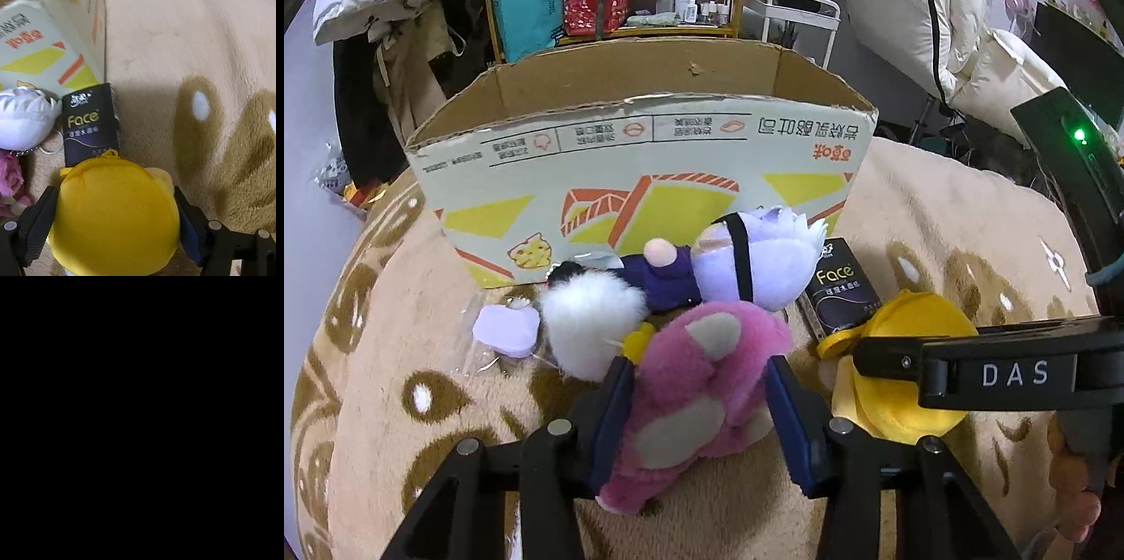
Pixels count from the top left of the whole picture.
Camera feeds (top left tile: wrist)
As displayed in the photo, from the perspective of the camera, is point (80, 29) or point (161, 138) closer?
point (80, 29)

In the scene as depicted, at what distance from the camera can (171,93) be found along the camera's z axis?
157 millimetres

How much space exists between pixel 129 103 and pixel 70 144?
62 mm

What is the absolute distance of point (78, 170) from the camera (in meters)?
0.100

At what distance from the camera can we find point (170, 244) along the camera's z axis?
0.277ft

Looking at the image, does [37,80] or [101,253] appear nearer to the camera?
[101,253]

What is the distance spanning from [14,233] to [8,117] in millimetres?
74

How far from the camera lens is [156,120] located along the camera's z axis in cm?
15.3

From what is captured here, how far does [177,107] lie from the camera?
0.154m

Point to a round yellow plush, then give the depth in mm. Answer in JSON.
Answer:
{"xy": [116, 223], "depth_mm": 84}

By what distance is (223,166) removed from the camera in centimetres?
13.6

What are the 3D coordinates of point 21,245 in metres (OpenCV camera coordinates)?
(-0.048, 0.046, 0.056)

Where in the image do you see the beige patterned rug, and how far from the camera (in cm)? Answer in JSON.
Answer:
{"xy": [231, 92], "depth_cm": 14.9}

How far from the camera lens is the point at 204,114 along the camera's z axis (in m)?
0.149

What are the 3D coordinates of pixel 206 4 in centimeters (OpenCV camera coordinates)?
(9.8, -17.5, 18.3)

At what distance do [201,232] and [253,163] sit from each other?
91 millimetres

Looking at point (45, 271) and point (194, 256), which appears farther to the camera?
point (45, 271)

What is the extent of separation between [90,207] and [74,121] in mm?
75

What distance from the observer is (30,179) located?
15.1 cm
